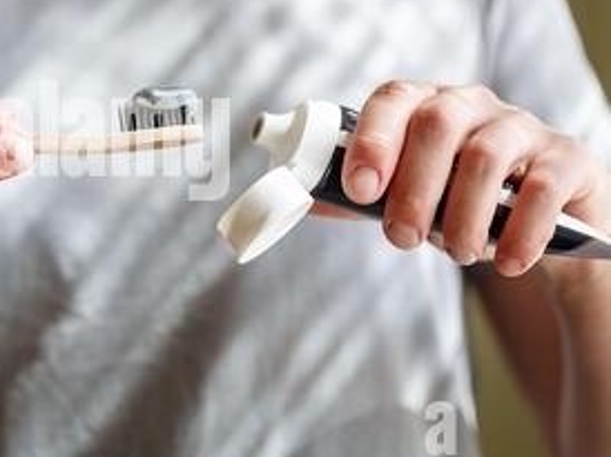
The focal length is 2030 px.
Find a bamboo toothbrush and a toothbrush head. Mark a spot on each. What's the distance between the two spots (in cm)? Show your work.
Bamboo toothbrush: at (134, 137), depth ≈ 67.0 cm
Toothbrush head: at (161, 108), depth ≈ 68.9 cm
Offset across the image ≈ 1.4 cm
Depth offset = 68.9 - 67.0 = 1.9 cm
Total distance = sqrt(offset across the image^2 + depth offset^2) = sqrt(1.4^2 + 1.9^2) = 2.4 cm
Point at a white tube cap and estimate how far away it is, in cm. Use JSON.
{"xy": [264, 215], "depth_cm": 62.8}
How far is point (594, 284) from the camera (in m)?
0.749
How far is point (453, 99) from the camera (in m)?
0.660
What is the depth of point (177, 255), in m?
0.928
